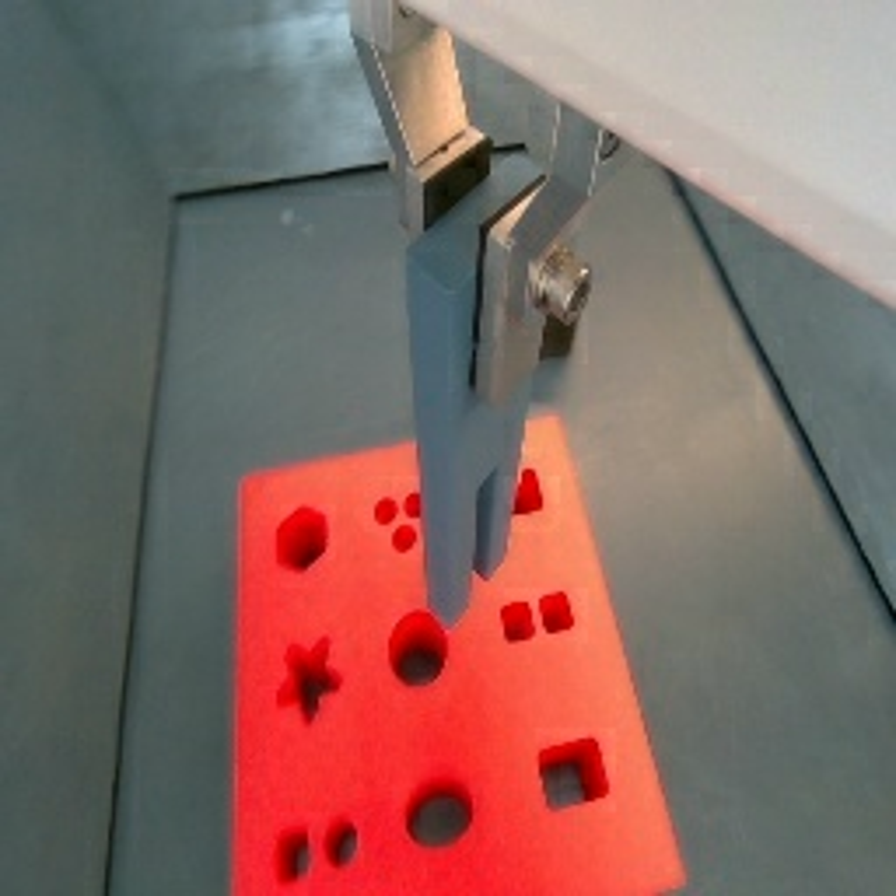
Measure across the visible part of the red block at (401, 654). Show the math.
Physical size ≈ 22.9 cm
Edges: (236, 654), (621, 654)
Size in the image = 621 - 236 = 385 px
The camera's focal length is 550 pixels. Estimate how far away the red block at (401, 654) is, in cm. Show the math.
Distance = focal length × physical size / size in the image = 550 × 22.9 / 385 = 32.7 cm
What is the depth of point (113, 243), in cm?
47.6
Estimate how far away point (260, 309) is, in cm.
50.9
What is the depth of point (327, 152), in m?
0.585
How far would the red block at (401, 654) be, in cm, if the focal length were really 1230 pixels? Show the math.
Distance = focal length × physical size / size in the image = 1230 × 22.9 / 385 = 73.2 cm
